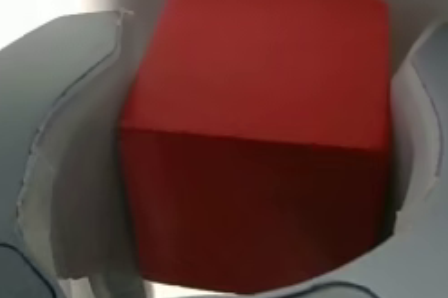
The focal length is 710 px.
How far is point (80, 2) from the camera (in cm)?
15.4
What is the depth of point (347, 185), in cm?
9.9
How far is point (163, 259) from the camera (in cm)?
11.9
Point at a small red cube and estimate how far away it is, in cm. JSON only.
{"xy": [257, 127], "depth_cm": 10.1}
